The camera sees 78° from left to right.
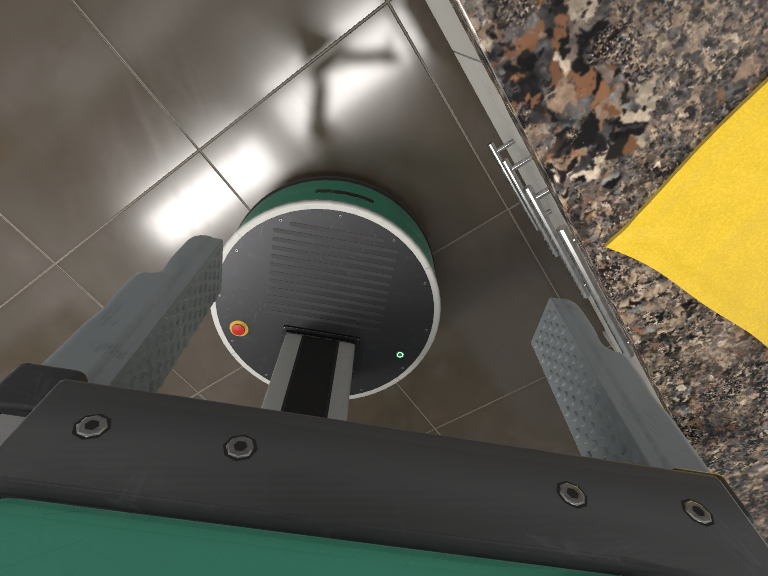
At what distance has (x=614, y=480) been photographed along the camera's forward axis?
0.08m

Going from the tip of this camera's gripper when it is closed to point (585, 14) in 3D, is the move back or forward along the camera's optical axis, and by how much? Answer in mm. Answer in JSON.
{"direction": "forward", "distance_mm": 155}

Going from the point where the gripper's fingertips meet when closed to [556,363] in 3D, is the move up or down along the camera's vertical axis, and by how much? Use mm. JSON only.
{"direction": "down", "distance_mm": 22}

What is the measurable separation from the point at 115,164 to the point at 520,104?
126.7 cm

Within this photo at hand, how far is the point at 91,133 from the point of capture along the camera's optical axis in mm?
1250

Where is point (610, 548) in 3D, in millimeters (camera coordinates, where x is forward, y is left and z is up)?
(66, -31, -36)

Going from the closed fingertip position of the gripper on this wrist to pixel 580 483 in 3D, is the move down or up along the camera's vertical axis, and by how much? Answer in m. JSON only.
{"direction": "down", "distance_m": 0.029}

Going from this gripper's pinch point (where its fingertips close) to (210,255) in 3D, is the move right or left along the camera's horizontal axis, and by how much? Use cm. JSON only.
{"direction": "left", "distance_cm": 5.3}

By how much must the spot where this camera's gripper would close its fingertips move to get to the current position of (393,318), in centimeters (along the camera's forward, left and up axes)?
(102.8, -2.3, -7.4)

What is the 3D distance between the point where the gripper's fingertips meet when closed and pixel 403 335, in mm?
1060

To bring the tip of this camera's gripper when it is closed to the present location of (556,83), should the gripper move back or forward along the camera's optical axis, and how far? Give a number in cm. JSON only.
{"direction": "forward", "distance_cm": 17.6}

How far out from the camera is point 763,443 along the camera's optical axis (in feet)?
1.66

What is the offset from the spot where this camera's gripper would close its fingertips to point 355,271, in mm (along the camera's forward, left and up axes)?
(965, 68, 41)

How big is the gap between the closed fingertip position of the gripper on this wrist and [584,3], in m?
0.28

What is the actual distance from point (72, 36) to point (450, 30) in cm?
92.6

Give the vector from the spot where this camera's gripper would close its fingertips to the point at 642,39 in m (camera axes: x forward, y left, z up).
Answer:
(0.162, -0.176, 0.172)

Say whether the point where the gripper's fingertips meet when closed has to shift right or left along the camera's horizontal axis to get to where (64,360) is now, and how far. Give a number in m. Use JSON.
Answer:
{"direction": "left", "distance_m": 0.064}

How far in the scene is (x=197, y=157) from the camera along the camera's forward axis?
4.187 ft

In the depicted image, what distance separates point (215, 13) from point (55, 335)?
1139mm

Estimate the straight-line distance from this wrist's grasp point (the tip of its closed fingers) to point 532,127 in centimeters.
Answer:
25.1
